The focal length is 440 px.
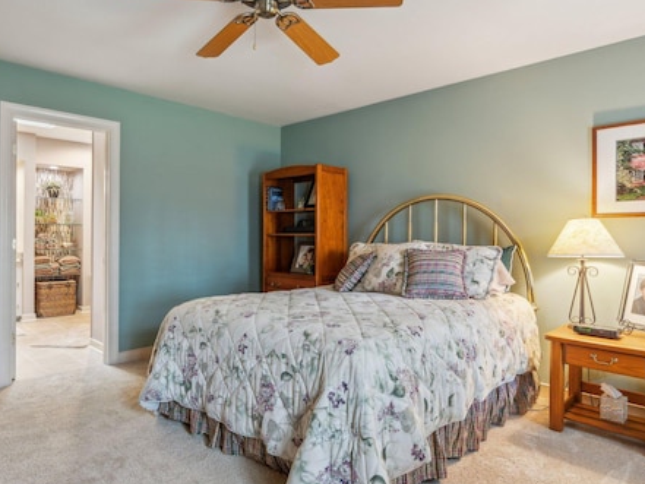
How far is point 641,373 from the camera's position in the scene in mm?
2436

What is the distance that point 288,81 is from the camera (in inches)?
140

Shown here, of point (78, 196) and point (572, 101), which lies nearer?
point (572, 101)

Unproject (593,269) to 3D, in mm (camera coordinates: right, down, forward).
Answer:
(1769, 179, 3063)

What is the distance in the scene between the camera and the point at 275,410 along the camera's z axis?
1.98 m

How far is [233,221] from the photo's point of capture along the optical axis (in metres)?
4.66

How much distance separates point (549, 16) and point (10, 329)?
4.10m

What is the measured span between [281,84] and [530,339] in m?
2.64

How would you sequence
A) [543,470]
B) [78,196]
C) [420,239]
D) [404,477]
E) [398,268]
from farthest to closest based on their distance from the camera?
[78,196], [420,239], [398,268], [543,470], [404,477]

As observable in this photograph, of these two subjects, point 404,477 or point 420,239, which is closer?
point 404,477

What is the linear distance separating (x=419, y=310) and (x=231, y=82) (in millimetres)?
2403

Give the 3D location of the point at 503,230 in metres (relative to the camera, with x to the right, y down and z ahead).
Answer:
(1.35, -0.09, 3.43)

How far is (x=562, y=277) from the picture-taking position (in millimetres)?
3209

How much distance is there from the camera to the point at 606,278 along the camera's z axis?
9.88ft

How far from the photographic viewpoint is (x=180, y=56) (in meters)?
3.02

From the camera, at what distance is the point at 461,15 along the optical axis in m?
2.54

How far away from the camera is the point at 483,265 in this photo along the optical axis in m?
3.04

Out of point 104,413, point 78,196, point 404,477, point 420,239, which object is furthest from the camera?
point 78,196

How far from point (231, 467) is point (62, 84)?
122 inches

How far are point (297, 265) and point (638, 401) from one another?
282cm

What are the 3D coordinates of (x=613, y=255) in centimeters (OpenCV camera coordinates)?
(165, 7, 267)

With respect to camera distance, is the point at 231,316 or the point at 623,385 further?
the point at 623,385

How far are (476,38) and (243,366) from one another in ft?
7.95
